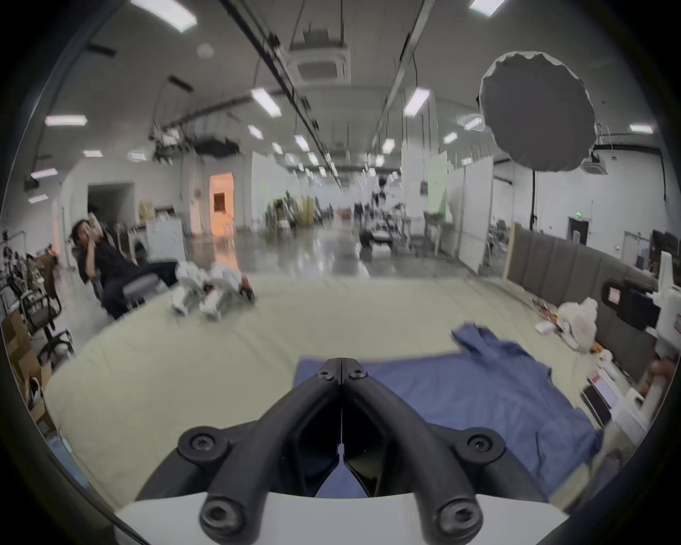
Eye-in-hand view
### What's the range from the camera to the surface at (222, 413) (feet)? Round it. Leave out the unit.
1

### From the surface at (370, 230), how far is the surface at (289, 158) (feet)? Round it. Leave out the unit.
16

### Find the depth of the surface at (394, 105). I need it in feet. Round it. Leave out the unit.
16

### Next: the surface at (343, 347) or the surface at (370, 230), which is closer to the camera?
surface at (343, 347)

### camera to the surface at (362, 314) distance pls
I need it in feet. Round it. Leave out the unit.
2

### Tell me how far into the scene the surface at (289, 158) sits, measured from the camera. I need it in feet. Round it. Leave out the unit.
21

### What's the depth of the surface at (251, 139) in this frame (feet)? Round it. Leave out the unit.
19

